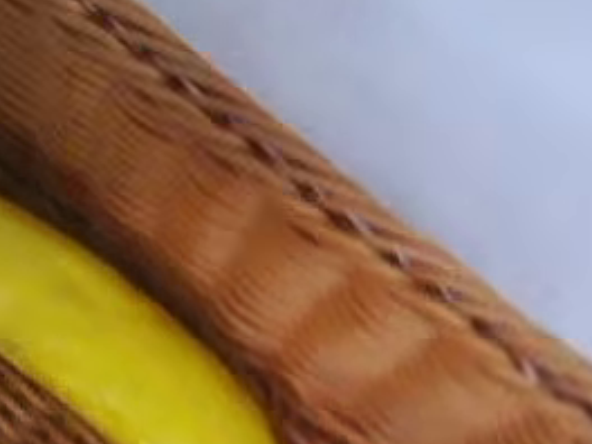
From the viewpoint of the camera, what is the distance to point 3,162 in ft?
0.991

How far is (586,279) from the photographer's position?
0.980 ft

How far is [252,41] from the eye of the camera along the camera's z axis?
1.011ft

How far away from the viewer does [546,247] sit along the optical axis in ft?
0.984

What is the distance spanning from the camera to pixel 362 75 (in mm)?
307

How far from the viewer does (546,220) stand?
30.1cm

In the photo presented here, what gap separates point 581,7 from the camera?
311 millimetres

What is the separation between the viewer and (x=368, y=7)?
1.018ft
